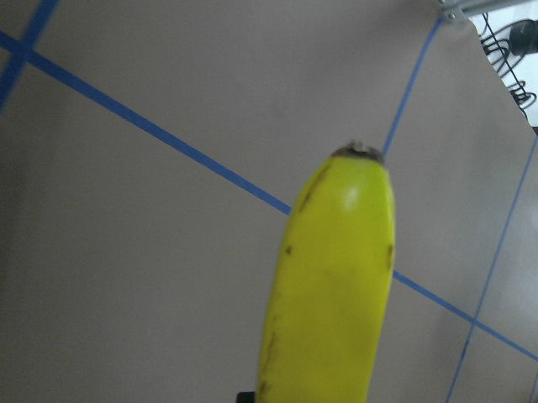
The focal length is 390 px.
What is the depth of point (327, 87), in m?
0.464
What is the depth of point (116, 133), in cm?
33.7
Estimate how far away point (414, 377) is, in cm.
64.6
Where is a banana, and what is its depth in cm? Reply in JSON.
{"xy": [331, 283], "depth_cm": 12.6}
